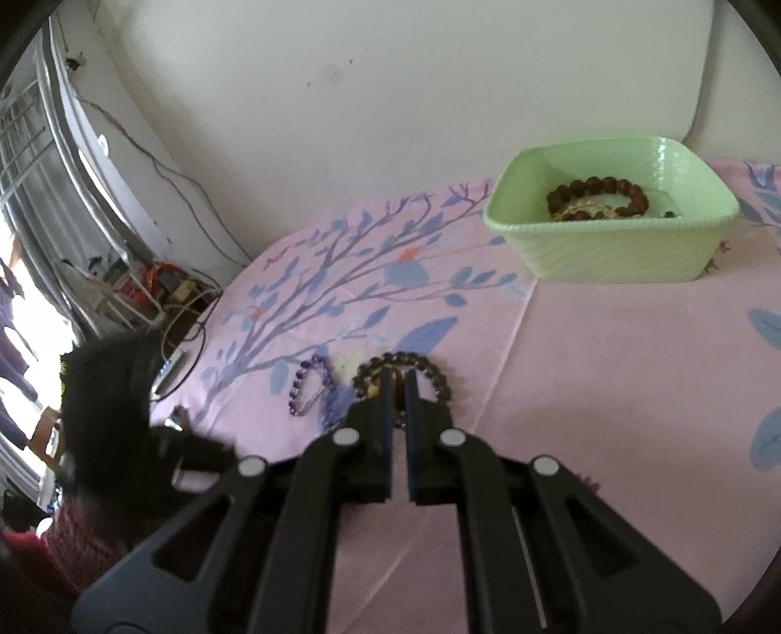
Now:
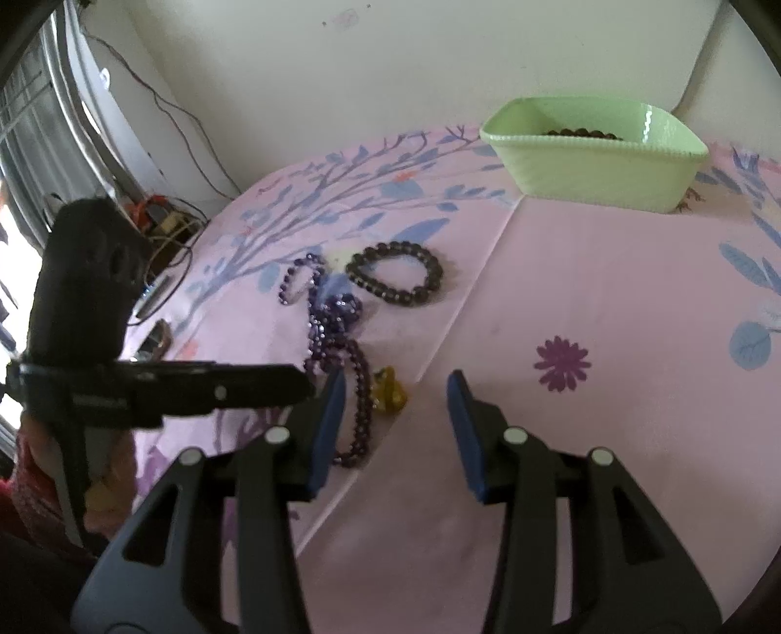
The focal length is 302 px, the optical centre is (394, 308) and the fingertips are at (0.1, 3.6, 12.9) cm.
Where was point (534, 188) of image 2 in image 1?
[547, 273]
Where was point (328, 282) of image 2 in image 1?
[336, 394]
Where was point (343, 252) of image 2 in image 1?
[349, 357]
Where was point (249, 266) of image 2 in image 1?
[259, 359]
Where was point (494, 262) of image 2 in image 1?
[506, 379]
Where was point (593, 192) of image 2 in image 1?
[612, 272]
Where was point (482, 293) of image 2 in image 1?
[494, 420]
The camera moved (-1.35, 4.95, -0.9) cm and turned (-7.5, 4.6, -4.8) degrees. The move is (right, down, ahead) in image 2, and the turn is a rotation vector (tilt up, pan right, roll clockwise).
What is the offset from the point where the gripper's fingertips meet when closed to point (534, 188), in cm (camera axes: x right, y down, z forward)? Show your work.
In image 1: (547, 273)
Lens distortion: too large to triangulate
Depth: about 19.0 cm
Right of the camera: about 10.1 cm
Down from the camera: about -8.8 cm
From the fingertips = (right, down, depth) - fingertips = (10.1, -8.8, 19.0) - (0.1, 3.6, 12.9) = (10.0, -12.4, 6.1) cm
Between the fingers? no
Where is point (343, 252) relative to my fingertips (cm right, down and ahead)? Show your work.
In image 1: (349, 357)
Lens distortion: small
With the camera's turn undone = (349, 357) rotated by (7.5, -4.6, 4.8) degrees = (322, 313)
Parallax in y = 313 - 252 = 61 px
Pixels from centre = 313 - 308 = 5 px
Depth = (focal length * move down - pixels from centre * move ahead) / parallax = (302 * 4.95 - 5 * (-0.9)) / 61 = (1494.9 - (-4.5)) / 61 = 1499.4 / 61 = 24.6 cm
Right of the camera: about -4.3 cm
Down from the camera: about -4.7 cm
From the fingertips = (right, down, depth) - fingertips = (-4.3, -4.7, 24.6) - (0.1, 3.6, 12.9) = (-4.4, -8.3, 11.7) cm
Between the fingers? no
